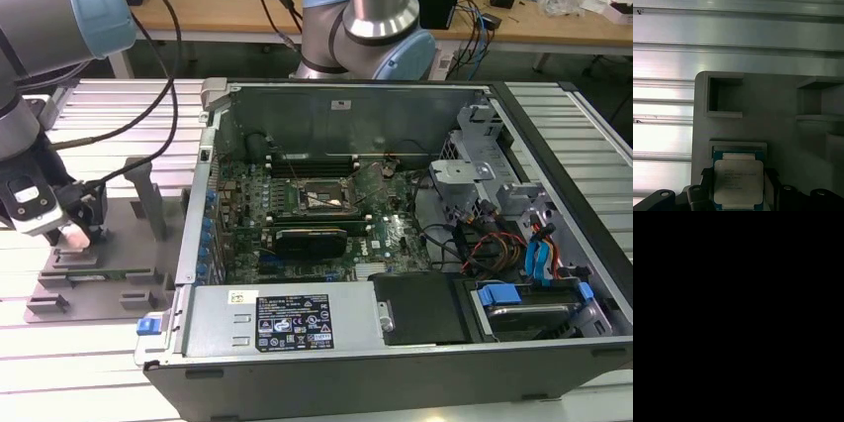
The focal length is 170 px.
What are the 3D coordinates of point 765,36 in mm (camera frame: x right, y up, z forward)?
(30, 75, 194)

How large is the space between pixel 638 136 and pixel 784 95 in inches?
6.35

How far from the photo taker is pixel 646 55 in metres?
0.184

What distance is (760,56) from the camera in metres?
0.192

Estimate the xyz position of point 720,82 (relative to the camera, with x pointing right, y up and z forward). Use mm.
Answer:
(-18, 22, 165)

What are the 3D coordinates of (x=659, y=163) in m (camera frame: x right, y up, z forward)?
(-0.085, -0.062, 0.180)

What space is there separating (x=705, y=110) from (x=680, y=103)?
57 millimetres

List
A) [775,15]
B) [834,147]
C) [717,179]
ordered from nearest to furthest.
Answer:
[717,179] → [834,147] → [775,15]

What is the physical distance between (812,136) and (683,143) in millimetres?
138

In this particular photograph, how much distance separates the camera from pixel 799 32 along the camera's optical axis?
0.197 m

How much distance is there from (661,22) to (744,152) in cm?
16.4

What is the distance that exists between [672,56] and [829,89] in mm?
165

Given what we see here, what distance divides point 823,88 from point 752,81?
72 millimetres

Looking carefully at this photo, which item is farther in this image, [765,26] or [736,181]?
[765,26]

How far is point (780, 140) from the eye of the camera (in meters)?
0.184

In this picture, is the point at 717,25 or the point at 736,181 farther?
the point at 717,25

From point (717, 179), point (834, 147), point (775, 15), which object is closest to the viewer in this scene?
point (717, 179)

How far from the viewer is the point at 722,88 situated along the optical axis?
182mm

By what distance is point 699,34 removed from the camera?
0.619ft

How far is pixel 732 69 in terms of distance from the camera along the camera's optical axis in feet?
0.621

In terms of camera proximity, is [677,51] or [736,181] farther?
[677,51]

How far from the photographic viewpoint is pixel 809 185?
0.608 feet

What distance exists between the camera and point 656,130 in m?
0.181
